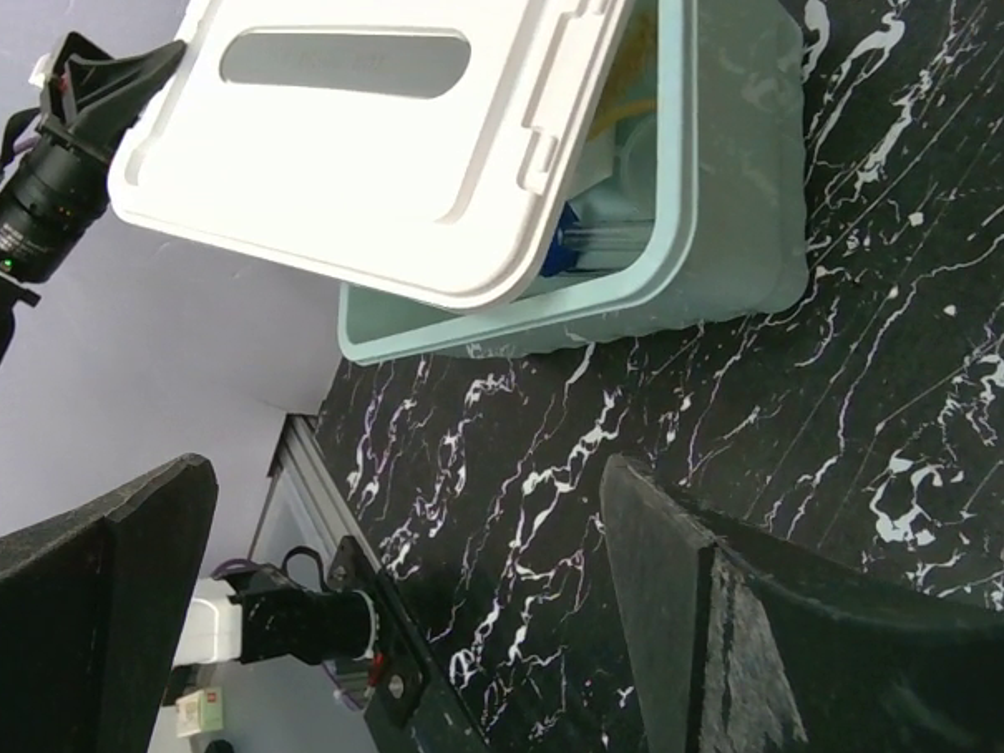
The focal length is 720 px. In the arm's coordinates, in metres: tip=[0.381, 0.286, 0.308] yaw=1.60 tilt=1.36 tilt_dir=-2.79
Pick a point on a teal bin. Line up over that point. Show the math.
Teal bin: at (721, 262)
Going straight down, the gripper lands at: (975, 536)
Error right in the image ≈ -0.038 m
Error up in the image ≈ 0.118 m
Image right, in the arm's axes = (cos(yaw), sin(yaw)) = (cos(1.60), sin(1.60)) = (-0.029, 1.000)
Image up, in the arm's axes = (-sin(yaw), cos(yaw)) = (-1.000, -0.029)
Move = error right × image right + error up × image up = -0.038 × (-0.029, 1.000) + 0.118 × (-1.000, -0.029) = (-0.117, -0.041) m
New position = tip + move = (0.381, 0.286) + (-0.117, -0.041) = (0.264, 0.245) m
Distance to move = √((-0.117)² + (-0.041)²) = 0.124 m
Lined up already (within 0.02 m)? 0.124 ≥ 0.02, so no
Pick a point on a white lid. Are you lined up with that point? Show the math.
White lid: at (379, 179)
Going straight down, the gripper lands at: (975, 536)
Error right in the image ≈ -0.119 m
Error up in the image ≈ 0.159 m
Image right, in the arm's axes = (cos(yaw), sin(yaw)) = (cos(1.60), sin(1.60)) = (-0.029, 1.000)
Image up, in the arm's axes = (-sin(yaw), cos(yaw)) = (-1.000, -0.029)
Move = error right × image right + error up × image up = -0.119 × (-0.029, 1.000) + 0.159 × (-1.000, -0.029) = (-0.156, -0.124) m
New position = tip + move = (0.381, 0.286) + (-0.156, -0.124) = (0.225, 0.162) m
Distance to move = √((-0.156)² + (-0.124)²) = 0.199 m
Lined up (within 0.02 m)? 0.199 ≥ 0.02, so no
